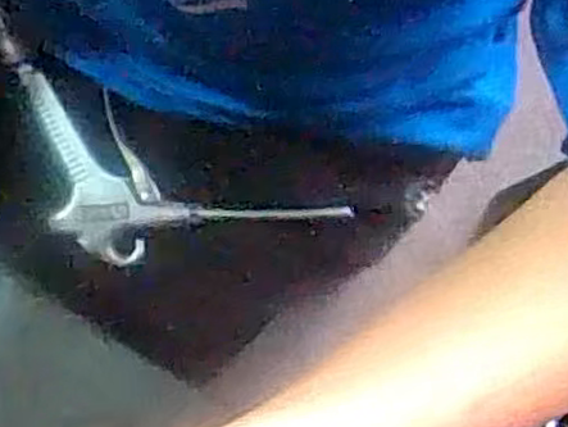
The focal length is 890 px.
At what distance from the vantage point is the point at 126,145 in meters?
0.52

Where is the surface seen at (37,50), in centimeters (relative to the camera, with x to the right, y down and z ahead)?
(-14.3, -9.5, 51.7)

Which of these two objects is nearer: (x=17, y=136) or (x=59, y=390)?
(x=59, y=390)

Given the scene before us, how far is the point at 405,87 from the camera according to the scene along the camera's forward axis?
506mm

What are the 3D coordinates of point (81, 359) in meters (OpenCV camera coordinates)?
(-0.088, 0.063, 0.396)

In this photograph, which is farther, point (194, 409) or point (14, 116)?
point (14, 116)

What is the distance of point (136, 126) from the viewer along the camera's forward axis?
523 mm

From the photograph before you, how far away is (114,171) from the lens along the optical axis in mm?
518

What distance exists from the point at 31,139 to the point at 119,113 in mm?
54

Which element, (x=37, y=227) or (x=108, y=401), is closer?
(x=108, y=401)

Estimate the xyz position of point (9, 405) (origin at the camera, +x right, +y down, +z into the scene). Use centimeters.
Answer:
(-11.6, 8.1, 39.0)

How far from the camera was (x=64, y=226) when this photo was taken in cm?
52.5

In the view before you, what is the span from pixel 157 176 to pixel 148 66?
0.07 metres

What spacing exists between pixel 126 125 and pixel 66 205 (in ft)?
0.19

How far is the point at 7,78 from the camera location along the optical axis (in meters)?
0.52

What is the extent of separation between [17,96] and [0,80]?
0.56 inches

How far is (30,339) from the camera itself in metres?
0.40

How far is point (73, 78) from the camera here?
0.52 metres

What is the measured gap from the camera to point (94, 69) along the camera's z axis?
0.51m

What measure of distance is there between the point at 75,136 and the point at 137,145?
36mm
